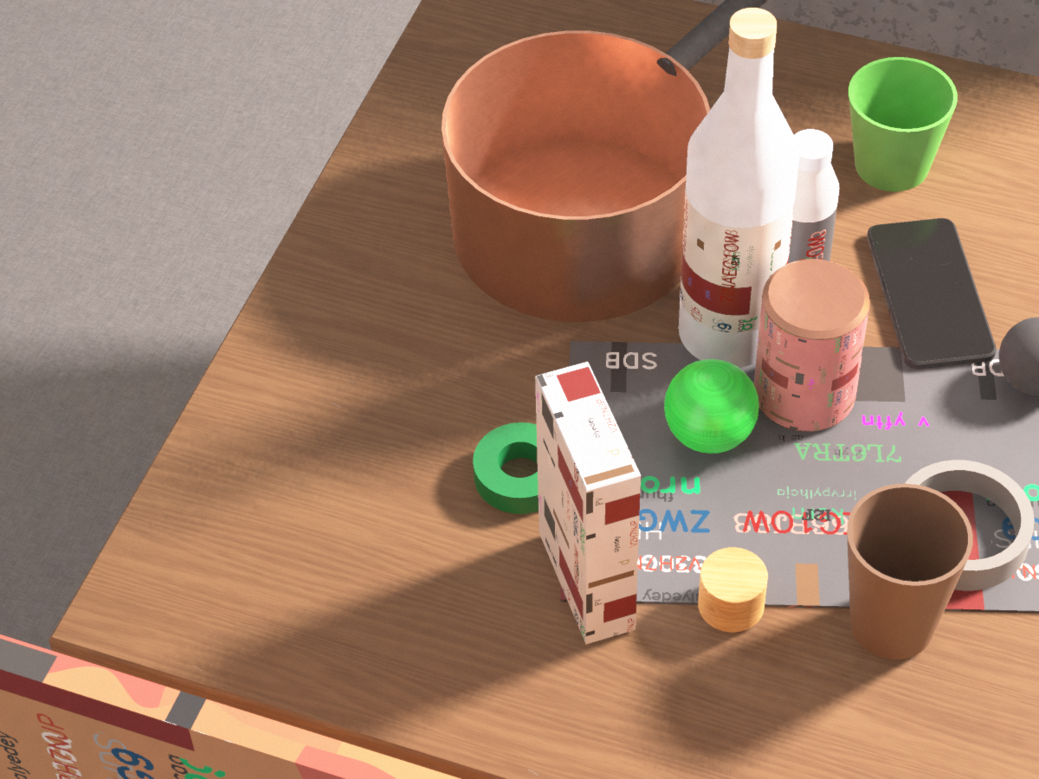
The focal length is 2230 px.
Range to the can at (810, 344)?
About 1.53 m
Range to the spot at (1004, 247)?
About 1.72 m
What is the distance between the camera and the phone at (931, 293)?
About 1.68 m
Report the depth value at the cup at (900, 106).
About 1.77 m
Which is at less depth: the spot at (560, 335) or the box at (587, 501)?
The box at (587, 501)
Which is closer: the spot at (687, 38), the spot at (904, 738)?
The spot at (904, 738)
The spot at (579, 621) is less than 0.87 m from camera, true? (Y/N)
N
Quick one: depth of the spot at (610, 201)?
About 1.75 m
